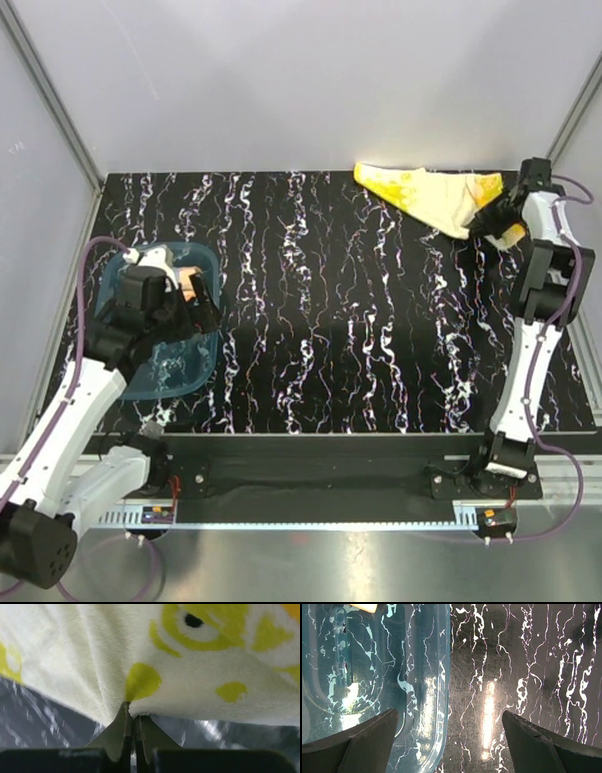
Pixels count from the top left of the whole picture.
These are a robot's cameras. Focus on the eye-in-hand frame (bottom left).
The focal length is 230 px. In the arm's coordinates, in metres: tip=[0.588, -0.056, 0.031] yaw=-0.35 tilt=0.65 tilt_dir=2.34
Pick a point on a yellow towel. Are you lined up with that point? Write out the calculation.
Yellow towel: pixel (139, 621)
Where the gripper would land if lowered vertically: (136, 703)
Error right in the picture ≈ 0.001 m
Error up in the picture ≈ 0.056 m
Picture right, in the arm's axes = (cos(yaw), sin(yaw)) = (cos(-0.35), sin(-0.35)) = (0.939, -0.343)
Picture up, in the arm's axes = (-sin(yaw), cos(yaw)) = (0.343, 0.939)
Move = error right · picture right + error up · picture up = 0.001 · (0.939, -0.343) + 0.056 · (0.343, 0.939) = (0.020, 0.052) m
Target = tip + move = (0.588, -0.056) + (0.020, 0.052) = (0.608, -0.004) m
Length of the move = √(0.020² + 0.052²) = 0.056 m
Lined up (within 0.02 m)? 0.056 ≥ 0.02, so no
